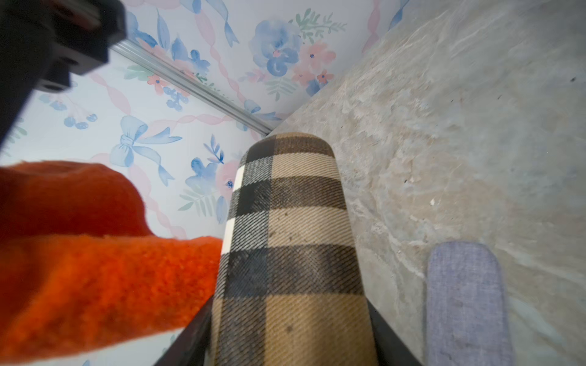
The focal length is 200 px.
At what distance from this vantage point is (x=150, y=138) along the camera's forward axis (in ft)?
1.963

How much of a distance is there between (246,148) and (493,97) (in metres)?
0.678

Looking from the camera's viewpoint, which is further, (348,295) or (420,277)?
(420,277)

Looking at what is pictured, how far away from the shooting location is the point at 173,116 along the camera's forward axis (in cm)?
65.4

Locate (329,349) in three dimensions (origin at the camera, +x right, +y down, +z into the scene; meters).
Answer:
(0.013, 0.047, 0.063)

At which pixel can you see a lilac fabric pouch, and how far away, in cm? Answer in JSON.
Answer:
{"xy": [465, 300], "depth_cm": 19.0}

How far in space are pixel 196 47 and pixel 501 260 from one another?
75.4cm

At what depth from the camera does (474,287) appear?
0.189 metres

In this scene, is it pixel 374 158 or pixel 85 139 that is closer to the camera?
pixel 374 158

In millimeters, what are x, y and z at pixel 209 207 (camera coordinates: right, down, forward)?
(-249, 64, 648)

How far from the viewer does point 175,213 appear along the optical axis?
1.931 ft

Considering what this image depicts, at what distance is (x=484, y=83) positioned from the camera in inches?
10.38

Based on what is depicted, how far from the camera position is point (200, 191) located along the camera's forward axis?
64.6 centimetres

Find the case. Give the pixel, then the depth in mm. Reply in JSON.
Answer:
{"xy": [292, 237], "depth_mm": 82}

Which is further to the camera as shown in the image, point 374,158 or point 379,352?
point 374,158

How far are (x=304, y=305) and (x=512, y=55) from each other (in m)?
0.372

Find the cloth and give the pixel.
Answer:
(95, 278)

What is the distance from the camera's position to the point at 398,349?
71 mm

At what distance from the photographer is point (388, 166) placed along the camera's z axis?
1.107ft

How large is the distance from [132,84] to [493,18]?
2.660ft
